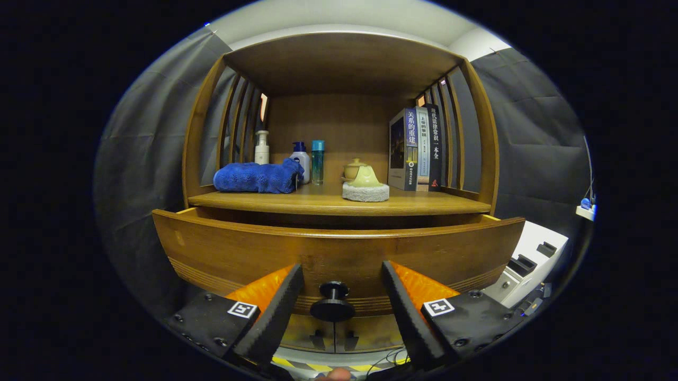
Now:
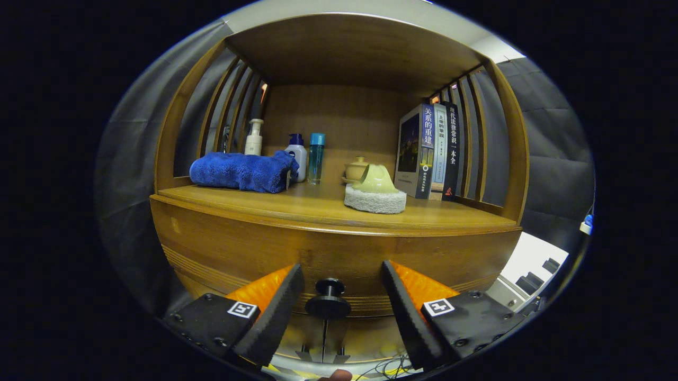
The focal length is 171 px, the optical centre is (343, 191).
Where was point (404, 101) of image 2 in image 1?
[393, 103]
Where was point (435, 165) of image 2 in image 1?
[420, 161]
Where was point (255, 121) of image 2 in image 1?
[261, 133]
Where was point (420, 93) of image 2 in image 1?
[406, 96]
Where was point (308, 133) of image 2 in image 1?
[309, 140]
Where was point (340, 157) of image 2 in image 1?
[338, 160]
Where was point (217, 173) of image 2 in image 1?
[240, 180]
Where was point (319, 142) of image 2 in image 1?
[319, 148]
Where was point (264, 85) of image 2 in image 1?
[264, 98]
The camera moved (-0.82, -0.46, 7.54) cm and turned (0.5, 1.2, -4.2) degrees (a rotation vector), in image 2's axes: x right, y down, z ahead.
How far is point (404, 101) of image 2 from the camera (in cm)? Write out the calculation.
Same point in image 1: (393, 103)
Lens distortion: too large to triangulate
Estimated depth ≈ 49.1 cm
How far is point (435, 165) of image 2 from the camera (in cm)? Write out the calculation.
Same point in image 1: (420, 161)
Lens distortion: too large to triangulate
Estimated depth ≈ 33.8 cm
